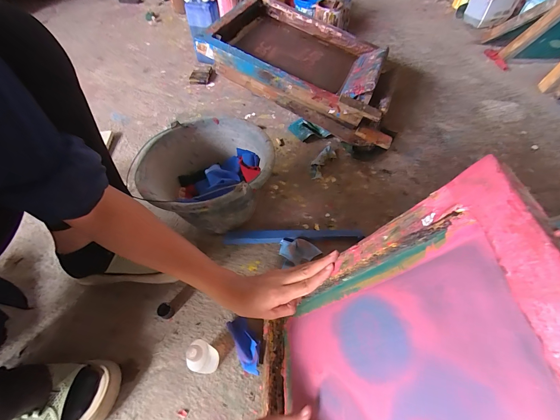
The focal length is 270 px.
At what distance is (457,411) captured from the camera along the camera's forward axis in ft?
0.637

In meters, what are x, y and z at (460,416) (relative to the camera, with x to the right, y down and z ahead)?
(0.132, 0.150, 0.192)

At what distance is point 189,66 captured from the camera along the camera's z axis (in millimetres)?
997

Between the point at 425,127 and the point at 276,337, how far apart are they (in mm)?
730

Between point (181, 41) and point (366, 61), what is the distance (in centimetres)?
79.4

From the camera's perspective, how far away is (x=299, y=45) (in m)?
0.798

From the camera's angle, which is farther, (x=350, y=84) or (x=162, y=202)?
(x=350, y=84)

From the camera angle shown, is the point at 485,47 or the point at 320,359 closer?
the point at 320,359

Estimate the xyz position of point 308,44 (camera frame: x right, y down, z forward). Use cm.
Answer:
(8.8, -51.4, 82.2)

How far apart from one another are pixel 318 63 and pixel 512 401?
923mm

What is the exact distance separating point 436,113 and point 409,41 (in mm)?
520

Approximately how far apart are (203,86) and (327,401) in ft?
3.146

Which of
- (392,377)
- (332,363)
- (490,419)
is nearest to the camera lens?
(490,419)

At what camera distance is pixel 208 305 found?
0.492 meters

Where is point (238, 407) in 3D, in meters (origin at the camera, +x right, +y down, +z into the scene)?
(-0.063, 0.300, 0.402)

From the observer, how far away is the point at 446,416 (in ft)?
0.656

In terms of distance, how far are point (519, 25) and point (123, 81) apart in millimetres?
1452

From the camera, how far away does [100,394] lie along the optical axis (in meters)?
0.386

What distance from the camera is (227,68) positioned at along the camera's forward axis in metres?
0.681

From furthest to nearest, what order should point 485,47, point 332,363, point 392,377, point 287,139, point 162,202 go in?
point 485,47 → point 287,139 → point 162,202 → point 332,363 → point 392,377

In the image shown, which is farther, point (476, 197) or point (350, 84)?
point (350, 84)

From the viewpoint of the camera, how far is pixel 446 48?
3.561 ft

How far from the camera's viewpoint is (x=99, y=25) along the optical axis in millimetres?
1221
